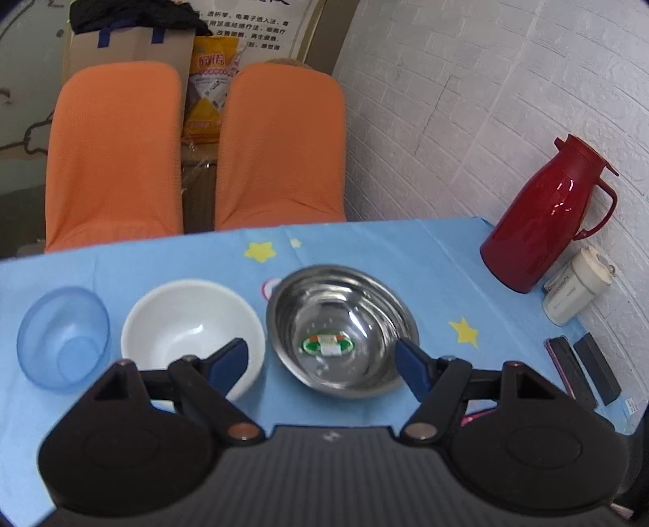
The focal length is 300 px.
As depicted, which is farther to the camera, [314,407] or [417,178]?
[417,178]

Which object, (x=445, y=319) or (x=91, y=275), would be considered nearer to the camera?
(x=91, y=275)

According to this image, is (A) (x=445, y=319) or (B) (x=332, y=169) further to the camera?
(B) (x=332, y=169)

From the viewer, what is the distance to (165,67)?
48.2 cm

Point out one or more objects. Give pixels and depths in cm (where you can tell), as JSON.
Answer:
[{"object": "lid", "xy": [595, 267], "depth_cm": 36.7}, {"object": "brown cardboard box", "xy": [130, 49], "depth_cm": 54.4}, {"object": "shiny round stainless-steel bowl", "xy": [341, 328], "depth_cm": 31.0}, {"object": "translucent blue plastic bowl", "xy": [63, 337]}, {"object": "tall red thermos jug", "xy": [544, 219], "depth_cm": 41.3}, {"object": "white brick wall", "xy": [487, 101], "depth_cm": 56.5}]

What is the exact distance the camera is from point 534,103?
1.534 feet

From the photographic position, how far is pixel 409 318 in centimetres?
29.6

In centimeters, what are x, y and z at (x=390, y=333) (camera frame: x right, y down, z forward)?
(5.5, 6.3, 29.4)

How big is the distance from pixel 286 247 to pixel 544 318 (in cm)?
46.9

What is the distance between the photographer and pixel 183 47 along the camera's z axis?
640 millimetres

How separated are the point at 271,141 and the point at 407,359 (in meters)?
0.74

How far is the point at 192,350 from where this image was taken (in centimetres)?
24.8

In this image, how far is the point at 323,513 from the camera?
0.04 metres

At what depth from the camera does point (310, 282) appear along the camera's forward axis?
0.30 metres

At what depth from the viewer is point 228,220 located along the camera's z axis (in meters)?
0.75

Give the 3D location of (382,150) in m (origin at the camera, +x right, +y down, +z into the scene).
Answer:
(0.150, -0.384, 0.912)

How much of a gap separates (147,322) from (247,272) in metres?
0.14

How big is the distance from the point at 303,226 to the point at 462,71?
1.980 feet
